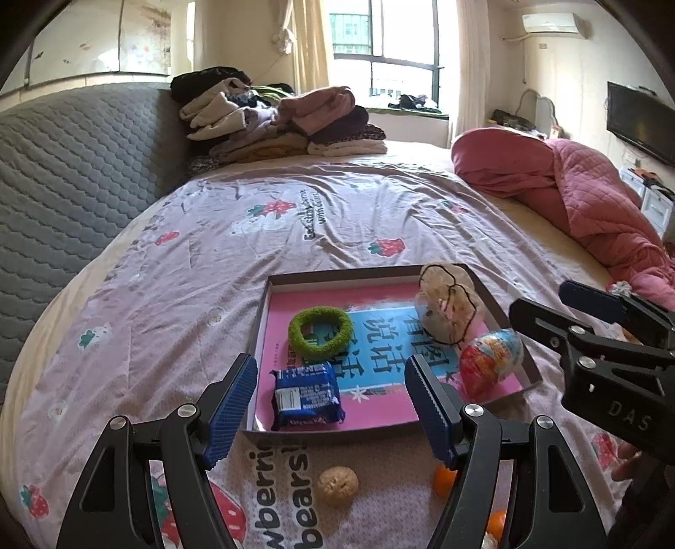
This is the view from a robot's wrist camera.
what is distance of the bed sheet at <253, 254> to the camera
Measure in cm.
44.6 centimeters
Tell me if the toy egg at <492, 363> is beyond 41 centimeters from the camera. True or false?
False
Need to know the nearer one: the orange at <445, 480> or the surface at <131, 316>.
The orange at <445, 480>
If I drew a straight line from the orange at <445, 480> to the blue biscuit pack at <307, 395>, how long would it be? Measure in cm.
14.1 centimeters
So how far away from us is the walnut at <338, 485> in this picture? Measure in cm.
15.6 centimeters
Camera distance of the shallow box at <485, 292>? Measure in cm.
31.7 centimeters
